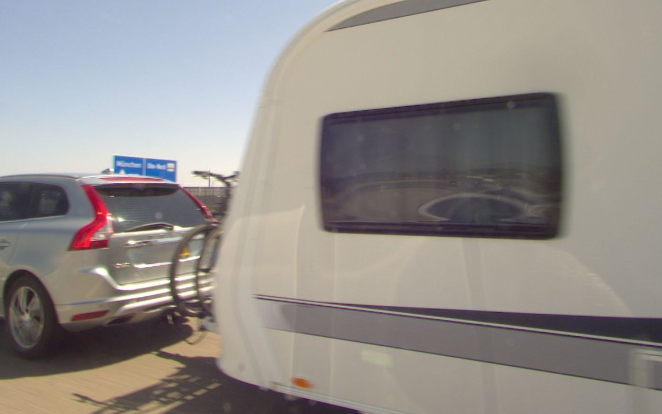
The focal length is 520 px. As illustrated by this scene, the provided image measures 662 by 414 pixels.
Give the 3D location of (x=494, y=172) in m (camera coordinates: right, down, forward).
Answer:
(0.71, -0.15, 2.26)

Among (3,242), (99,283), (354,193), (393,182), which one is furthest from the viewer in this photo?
(3,242)

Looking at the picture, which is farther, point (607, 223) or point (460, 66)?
point (460, 66)

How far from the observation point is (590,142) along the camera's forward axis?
2193 mm

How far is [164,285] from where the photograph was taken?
3703mm

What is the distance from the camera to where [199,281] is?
3.82 meters

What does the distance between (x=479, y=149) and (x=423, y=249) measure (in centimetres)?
51

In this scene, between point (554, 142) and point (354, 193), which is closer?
point (554, 142)

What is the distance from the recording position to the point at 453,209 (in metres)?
2.41

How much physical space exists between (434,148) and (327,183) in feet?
3.35

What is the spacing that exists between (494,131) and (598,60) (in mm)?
481

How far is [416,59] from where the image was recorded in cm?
249

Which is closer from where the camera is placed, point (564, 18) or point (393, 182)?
point (564, 18)

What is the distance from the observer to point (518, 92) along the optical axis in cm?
224

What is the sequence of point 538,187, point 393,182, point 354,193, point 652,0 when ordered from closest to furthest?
point 652,0
point 538,187
point 393,182
point 354,193

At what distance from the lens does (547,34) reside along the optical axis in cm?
220

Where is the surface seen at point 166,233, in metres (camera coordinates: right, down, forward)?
(-1.23, 0.19, 3.83)

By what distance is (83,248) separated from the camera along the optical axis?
4114 mm

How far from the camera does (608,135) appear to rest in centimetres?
217

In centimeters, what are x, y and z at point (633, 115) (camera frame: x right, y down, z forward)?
(123, -36, 212)

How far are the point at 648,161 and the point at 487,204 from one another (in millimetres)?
644

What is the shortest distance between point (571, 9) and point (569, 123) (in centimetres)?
45

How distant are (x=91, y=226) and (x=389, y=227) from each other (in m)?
2.83
